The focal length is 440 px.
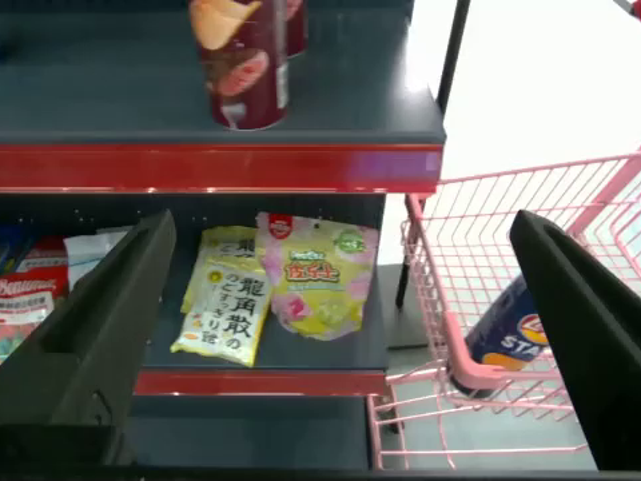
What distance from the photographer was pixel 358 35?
496mm

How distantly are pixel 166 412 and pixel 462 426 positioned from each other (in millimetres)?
708

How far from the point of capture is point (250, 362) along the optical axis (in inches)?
26.15

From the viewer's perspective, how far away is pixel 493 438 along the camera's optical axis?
106.9cm

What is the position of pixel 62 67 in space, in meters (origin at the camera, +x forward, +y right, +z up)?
(0.456, -0.273, 0.182)

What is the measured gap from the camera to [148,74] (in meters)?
0.439

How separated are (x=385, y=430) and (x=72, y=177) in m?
0.923

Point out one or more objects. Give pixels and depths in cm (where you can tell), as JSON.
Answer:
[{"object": "pink cart", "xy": [576, 169]}, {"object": "dark blue can", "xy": [506, 325], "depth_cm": 45.1}]

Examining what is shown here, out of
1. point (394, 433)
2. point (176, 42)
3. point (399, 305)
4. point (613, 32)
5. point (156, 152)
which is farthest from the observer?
point (613, 32)

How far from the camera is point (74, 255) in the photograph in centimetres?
74.2

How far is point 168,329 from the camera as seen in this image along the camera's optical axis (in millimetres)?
708

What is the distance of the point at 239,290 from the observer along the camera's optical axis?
733 mm

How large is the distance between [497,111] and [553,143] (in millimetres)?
322

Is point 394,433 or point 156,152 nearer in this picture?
point 156,152

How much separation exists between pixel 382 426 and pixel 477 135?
61.63 inches

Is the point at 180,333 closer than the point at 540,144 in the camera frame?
Yes

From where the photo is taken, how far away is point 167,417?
3.267 feet

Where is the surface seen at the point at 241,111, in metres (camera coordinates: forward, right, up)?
(0.343, -0.063, 0.100)
